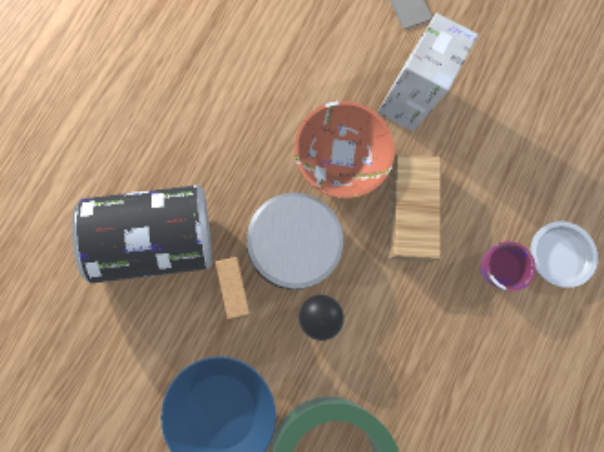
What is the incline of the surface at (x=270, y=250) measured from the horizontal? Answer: 0 degrees
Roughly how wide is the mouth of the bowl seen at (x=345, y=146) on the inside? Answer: 8.3 cm
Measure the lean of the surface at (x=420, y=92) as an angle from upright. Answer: 0 degrees
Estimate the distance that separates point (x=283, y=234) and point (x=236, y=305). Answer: 8.5 cm
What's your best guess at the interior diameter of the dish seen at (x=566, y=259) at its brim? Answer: 5.1 cm
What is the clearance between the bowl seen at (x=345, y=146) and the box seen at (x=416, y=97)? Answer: 1.7 cm
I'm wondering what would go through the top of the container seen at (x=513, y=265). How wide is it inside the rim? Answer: 3.8 cm
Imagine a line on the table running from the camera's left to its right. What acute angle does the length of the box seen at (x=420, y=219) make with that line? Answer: 87 degrees
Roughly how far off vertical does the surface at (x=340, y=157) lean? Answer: 90 degrees
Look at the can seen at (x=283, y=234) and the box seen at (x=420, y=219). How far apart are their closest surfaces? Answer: 4.6 cm
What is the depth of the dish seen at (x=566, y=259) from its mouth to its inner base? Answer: 0.7 cm
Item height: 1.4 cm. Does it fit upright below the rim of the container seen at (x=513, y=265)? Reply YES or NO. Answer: YES
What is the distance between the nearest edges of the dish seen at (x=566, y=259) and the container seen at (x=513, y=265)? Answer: 0.7 cm
